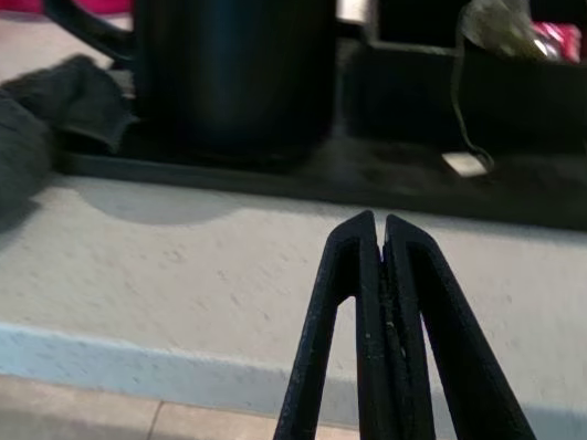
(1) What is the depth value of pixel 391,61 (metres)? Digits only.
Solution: 0.472
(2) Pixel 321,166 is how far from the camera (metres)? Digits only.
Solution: 0.452
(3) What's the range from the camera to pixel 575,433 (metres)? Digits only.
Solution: 0.331
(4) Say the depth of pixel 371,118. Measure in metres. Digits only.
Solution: 0.501
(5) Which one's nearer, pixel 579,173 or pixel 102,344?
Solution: pixel 102,344
